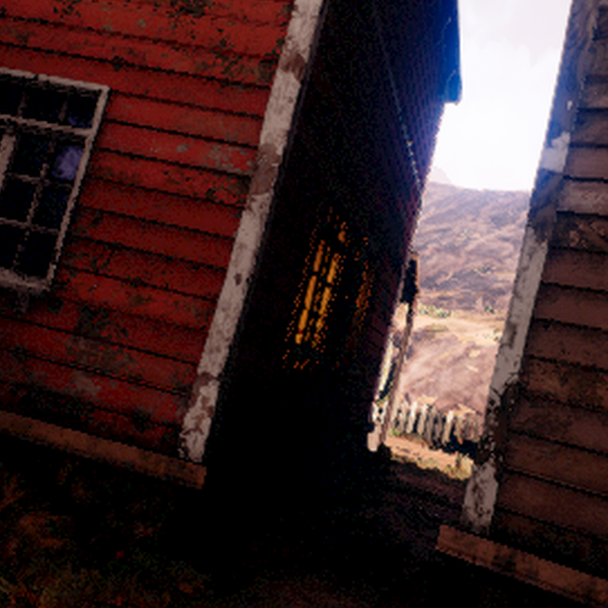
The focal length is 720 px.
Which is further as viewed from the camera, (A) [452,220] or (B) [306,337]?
(A) [452,220]

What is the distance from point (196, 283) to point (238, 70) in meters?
1.51

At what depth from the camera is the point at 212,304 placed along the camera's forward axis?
4812 mm

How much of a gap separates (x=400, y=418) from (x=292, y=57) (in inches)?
614

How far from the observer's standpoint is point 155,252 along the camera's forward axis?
4.93m

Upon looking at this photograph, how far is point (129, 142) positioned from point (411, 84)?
516cm

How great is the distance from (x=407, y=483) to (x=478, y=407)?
11754mm

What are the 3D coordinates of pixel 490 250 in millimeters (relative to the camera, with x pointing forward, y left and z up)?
(49704, -13293, 3892)

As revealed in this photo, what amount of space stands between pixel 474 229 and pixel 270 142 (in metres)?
54.2

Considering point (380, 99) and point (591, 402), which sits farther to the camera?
point (380, 99)

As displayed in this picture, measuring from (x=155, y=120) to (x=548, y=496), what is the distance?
3534 millimetres

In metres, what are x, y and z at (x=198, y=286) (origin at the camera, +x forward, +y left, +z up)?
(4.83, 0.68, 0.13)

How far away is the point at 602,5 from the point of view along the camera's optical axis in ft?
13.6

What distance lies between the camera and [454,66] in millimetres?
11554

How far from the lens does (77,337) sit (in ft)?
16.4

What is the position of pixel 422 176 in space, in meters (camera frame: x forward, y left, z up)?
(12.03, -2.06, 2.20)

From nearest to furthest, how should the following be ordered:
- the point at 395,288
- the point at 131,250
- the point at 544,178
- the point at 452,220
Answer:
1. the point at 544,178
2. the point at 131,250
3. the point at 395,288
4. the point at 452,220

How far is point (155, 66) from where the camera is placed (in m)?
5.12

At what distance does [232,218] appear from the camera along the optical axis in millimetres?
4850

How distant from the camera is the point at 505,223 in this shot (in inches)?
2252

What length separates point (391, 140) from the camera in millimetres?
8605

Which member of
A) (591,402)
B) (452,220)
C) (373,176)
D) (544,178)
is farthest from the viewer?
(452,220)

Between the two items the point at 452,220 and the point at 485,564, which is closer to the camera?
the point at 485,564
